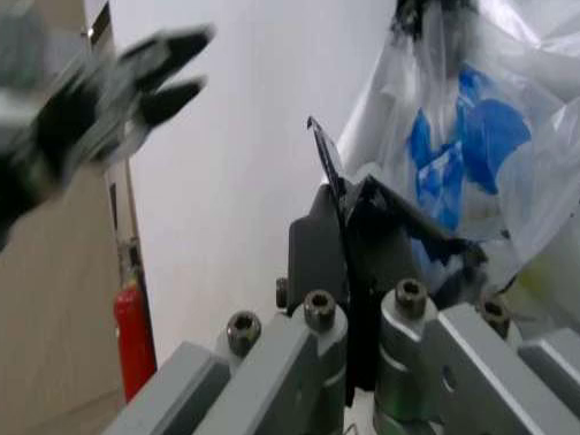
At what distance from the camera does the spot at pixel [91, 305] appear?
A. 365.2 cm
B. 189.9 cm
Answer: B. 189.9 cm
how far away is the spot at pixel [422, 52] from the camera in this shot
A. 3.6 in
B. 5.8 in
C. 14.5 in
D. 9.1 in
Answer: C. 14.5 in
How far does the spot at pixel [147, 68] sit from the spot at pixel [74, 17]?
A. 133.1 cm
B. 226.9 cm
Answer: B. 226.9 cm
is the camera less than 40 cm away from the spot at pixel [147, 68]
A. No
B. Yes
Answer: B. Yes
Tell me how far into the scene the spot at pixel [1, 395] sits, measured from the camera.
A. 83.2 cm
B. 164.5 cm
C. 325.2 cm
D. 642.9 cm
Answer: B. 164.5 cm
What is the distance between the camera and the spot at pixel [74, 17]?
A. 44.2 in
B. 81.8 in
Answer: B. 81.8 in
